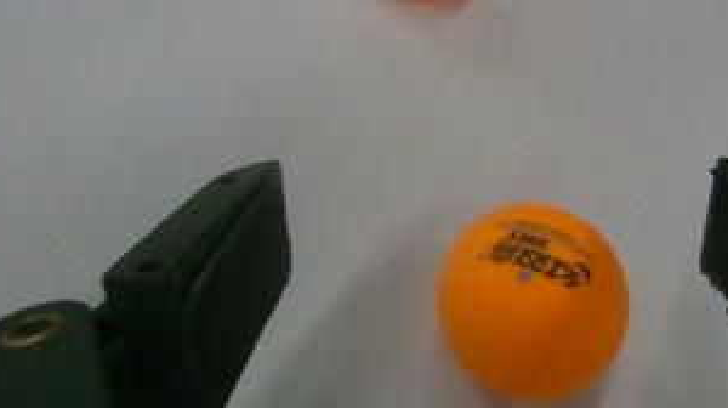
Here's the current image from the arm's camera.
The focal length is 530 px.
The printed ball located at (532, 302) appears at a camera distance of 9 cm.
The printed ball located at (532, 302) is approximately 4 cm in width.
